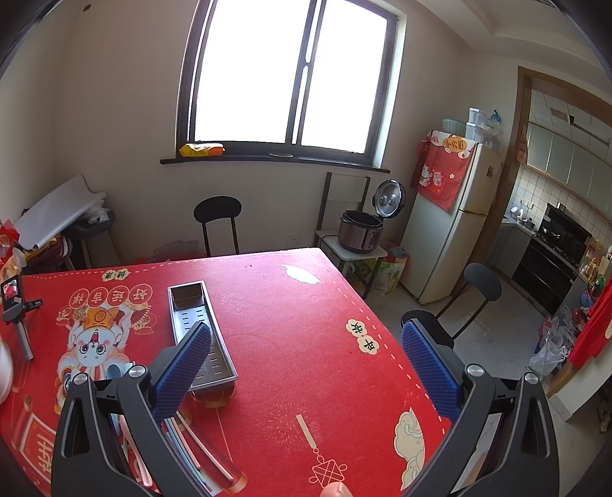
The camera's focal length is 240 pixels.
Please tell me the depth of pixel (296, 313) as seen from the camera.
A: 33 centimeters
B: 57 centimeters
B
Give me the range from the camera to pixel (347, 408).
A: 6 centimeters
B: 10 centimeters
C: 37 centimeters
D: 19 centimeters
C
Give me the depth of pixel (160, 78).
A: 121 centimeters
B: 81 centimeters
B
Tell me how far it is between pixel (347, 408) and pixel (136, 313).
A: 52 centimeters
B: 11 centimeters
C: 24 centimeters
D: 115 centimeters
A
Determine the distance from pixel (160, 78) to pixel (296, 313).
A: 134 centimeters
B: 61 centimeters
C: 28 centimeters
A
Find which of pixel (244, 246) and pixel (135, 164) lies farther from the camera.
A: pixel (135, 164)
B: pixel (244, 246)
B
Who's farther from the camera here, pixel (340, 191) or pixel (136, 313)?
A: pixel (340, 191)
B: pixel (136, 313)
A
